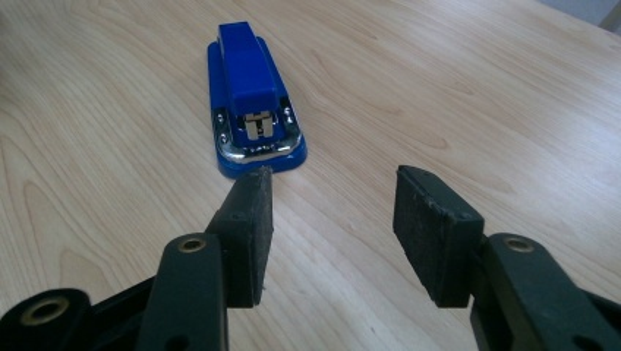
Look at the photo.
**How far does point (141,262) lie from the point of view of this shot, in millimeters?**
170 mm

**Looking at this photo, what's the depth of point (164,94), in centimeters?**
24.0 cm

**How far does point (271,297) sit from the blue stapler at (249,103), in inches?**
3.9 in

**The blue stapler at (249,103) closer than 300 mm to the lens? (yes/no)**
Yes

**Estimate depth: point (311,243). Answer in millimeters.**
178 mm

